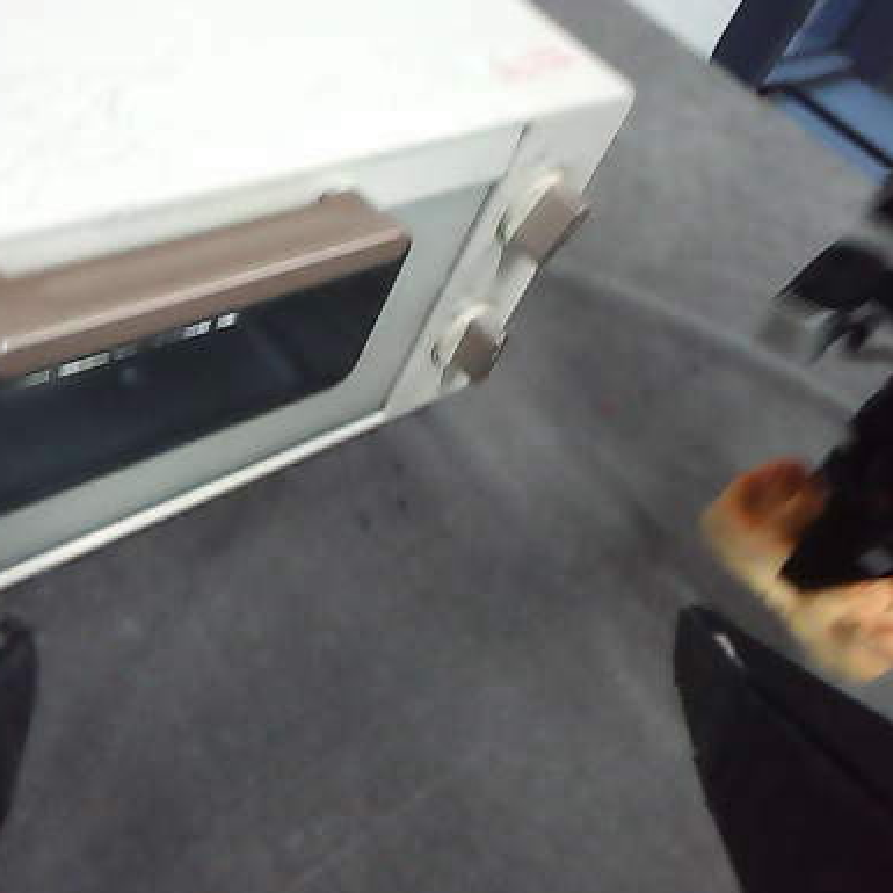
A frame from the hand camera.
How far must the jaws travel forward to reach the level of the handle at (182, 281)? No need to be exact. About 6 in
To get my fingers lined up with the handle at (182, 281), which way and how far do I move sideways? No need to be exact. Left: 2 in
